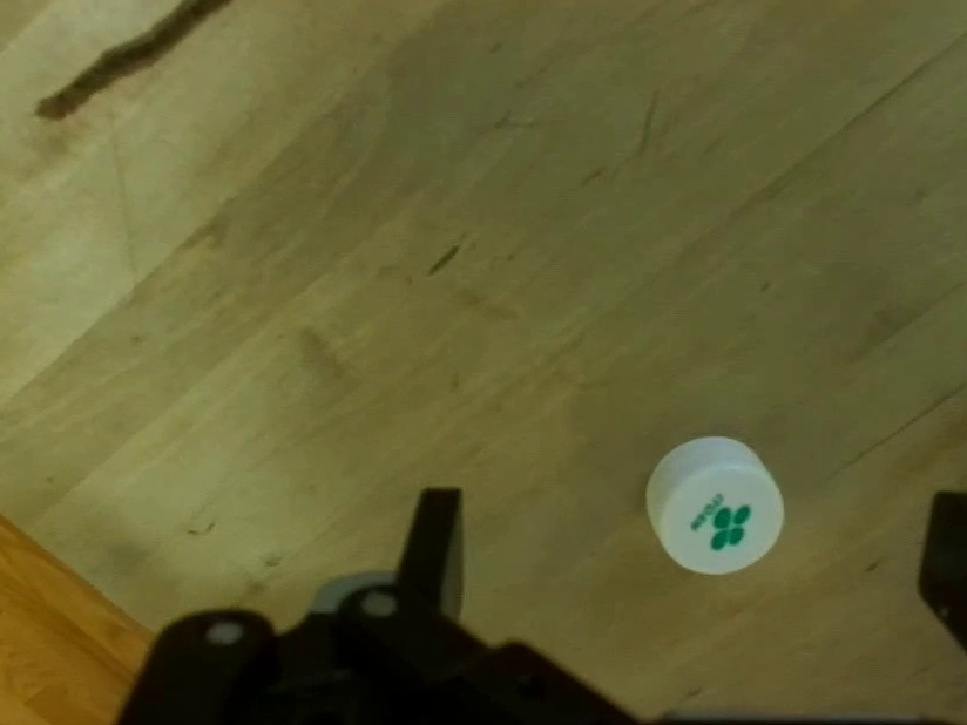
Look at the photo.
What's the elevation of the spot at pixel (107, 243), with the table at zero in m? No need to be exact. 0.00 m
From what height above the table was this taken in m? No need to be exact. 0.19 m
